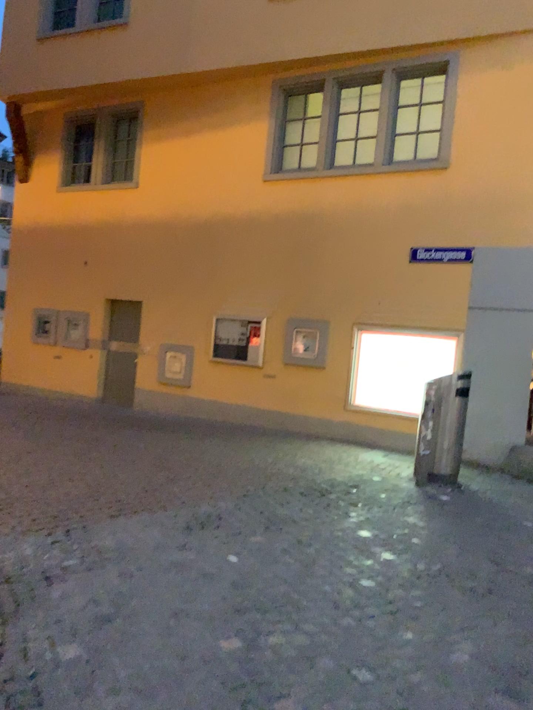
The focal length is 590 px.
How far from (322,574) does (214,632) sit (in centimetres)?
98

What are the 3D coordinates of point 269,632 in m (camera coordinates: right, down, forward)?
(0.02, 1.31, 2.70)

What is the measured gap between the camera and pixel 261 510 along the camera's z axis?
4645 millimetres

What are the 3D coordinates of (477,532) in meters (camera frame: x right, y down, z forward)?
(1.66, 1.45, 4.61)

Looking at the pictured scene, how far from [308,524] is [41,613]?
7.09 feet

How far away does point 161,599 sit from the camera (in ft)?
9.72

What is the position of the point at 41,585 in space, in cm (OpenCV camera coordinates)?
(-114, 122, 301)

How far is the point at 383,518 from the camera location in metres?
4.72

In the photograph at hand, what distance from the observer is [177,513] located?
4398mm

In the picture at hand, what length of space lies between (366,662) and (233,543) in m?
1.49

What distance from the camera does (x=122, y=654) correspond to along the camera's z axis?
2.43 m

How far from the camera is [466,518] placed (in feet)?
16.3

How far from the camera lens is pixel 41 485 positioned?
4.77 meters

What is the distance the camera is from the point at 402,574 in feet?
11.8

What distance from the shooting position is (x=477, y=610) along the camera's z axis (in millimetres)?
3176
